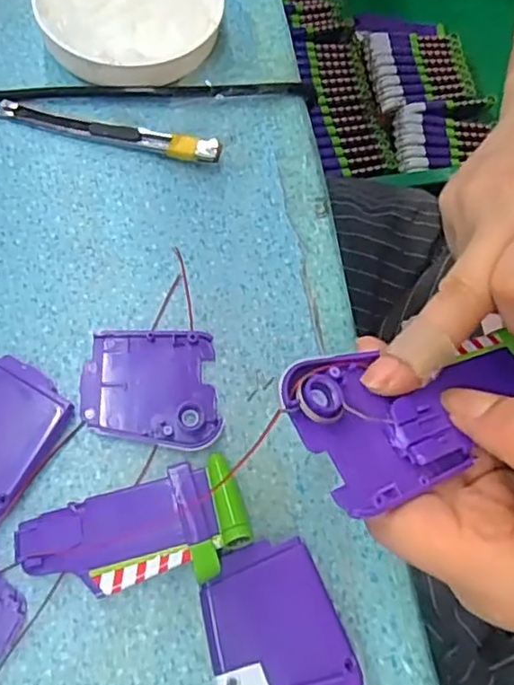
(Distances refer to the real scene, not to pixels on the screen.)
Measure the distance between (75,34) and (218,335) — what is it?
186 mm

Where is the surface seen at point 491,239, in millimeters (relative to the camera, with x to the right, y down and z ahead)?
(84, -39, 231)

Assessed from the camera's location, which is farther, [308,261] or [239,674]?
[308,261]

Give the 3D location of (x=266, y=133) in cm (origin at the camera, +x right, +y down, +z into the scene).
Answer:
(0.5, -11.9, 34.0)

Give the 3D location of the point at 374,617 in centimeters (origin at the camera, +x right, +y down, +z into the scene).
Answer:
(4.5, 10.7, 27.2)

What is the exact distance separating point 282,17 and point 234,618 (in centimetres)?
33.2

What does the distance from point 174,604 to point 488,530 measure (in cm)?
12.7

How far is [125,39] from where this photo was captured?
0.32m

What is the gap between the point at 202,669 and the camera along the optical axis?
257mm

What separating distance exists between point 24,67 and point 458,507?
1.030 feet

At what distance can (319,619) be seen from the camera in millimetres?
260

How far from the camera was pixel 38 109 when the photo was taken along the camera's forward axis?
324 mm

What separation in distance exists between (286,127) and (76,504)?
22.6 cm

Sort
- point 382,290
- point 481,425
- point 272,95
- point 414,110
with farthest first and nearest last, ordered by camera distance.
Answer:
point 414,110
point 382,290
point 272,95
point 481,425

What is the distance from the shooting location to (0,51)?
336mm

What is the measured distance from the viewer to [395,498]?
0.691 ft

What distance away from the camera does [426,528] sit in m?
0.21

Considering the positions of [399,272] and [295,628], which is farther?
[399,272]

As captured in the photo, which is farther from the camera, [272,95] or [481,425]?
[272,95]

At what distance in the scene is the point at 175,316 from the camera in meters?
0.30

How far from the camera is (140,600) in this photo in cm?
26.0

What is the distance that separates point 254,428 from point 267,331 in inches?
1.85

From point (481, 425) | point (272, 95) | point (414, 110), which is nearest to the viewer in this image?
point (481, 425)
